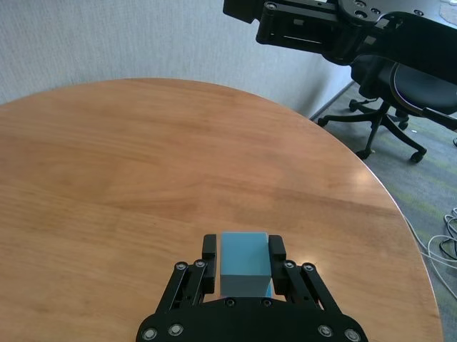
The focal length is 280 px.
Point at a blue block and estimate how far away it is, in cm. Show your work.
Position in the image: (245, 256)
Endpoints: (221, 264), (269, 264)
Size in the image = 269 - 221 = 48 px
Actual size ~ 2.8 cm
Distance from the camera = focal length * actual size / size in the image = 280 * 2.8 / 48 = 16.3 cm
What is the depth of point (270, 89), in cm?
113.6
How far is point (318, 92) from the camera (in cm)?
170.4
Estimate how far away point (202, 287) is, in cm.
13.7
